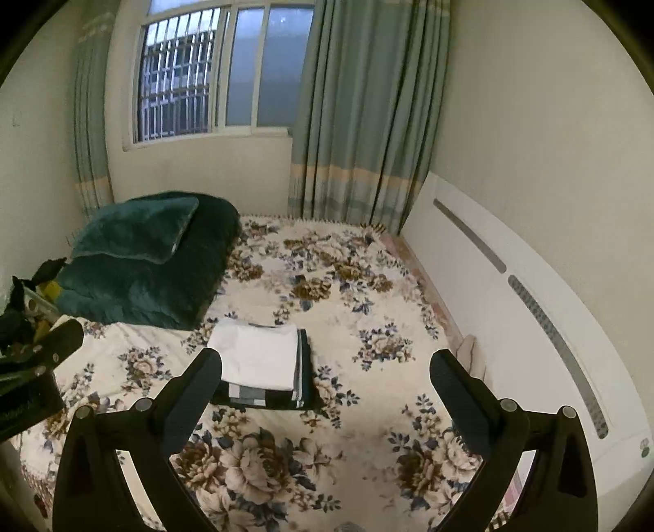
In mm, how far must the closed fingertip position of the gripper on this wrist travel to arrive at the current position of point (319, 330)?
796

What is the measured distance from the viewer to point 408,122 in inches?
51.93

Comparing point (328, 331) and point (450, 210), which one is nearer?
point (328, 331)

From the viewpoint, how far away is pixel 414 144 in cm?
138.7

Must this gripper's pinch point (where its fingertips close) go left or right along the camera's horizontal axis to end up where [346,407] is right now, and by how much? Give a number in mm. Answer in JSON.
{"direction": "right", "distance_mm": 70}

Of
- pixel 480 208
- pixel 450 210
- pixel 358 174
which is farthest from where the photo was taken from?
pixel 358 174

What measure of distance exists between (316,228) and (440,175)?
33.67 inches

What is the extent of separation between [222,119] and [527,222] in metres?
1.932

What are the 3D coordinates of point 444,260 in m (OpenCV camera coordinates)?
(0.637, -0.094, 1.194)

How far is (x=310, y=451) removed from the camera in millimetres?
566

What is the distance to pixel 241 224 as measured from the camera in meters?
1.447

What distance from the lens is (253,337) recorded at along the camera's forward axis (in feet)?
2.236

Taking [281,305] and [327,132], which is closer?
[281,305]

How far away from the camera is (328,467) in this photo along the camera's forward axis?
53.2 cm

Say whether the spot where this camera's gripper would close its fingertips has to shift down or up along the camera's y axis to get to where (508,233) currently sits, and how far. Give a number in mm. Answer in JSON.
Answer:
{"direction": "up", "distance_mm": 217}

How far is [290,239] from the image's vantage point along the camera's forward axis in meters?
1.362

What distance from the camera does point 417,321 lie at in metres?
0.991

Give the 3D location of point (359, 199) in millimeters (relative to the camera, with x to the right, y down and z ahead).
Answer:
(255, -550, 1670)

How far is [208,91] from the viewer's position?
135.4 cm

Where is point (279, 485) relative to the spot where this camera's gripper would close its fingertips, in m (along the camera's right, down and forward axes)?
(-0.113, 0.495, 0.344)

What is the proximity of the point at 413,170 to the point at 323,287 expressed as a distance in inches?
42.20

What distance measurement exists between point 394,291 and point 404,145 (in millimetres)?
1005

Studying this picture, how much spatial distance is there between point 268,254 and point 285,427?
0.842m

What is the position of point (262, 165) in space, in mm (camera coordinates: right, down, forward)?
(-420, -787, 1582)

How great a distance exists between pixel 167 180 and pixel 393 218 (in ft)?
5.827

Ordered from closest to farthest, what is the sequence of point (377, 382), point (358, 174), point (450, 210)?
point (377, 382), point (450, 210), point (358, 174)

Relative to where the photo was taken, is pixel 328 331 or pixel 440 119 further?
pixel 440 119
